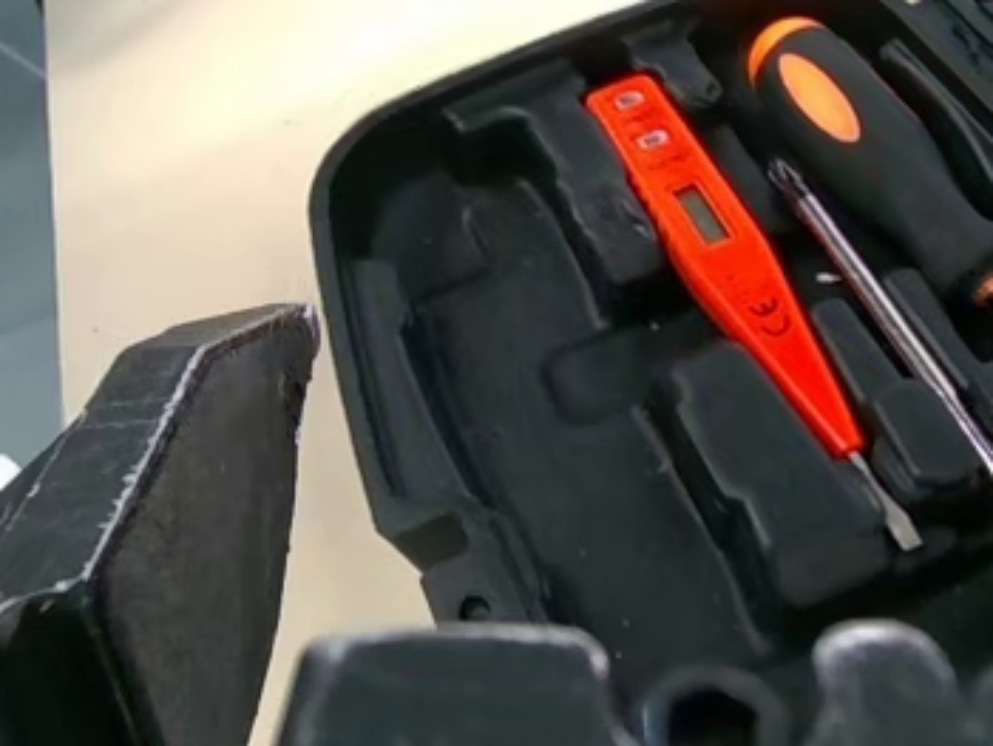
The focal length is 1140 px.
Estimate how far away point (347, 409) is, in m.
0.201
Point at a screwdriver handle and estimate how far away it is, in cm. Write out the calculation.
Pixel: (838, 114)
Edges: (839, 199), (922, 126)
Span in the image = √((922 - 839)² + (199 - 126)²) = 111 px
Physical span ≈ 2.3 cm
Distance from the camera = focal length · physical span / span in the image = 1140 · 2.3 / 111 = 23.6 cm
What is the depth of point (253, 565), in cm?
8.3
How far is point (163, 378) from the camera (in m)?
0.073
